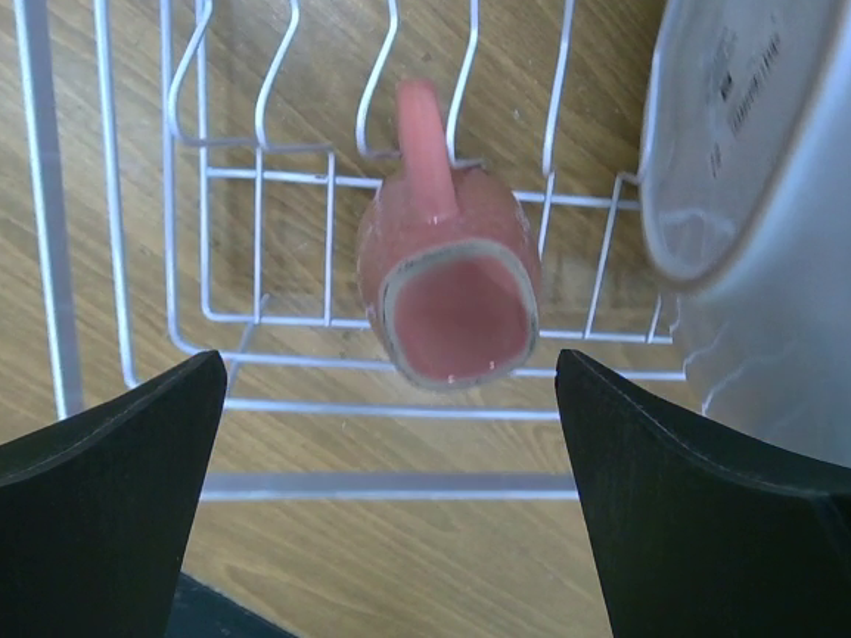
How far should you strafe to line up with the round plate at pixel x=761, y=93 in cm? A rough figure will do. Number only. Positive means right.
+8
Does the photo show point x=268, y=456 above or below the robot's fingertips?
below
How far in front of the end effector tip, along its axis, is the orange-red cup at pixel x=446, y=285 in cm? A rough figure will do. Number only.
2
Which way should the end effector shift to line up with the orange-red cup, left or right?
right
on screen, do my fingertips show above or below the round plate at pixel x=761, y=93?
below
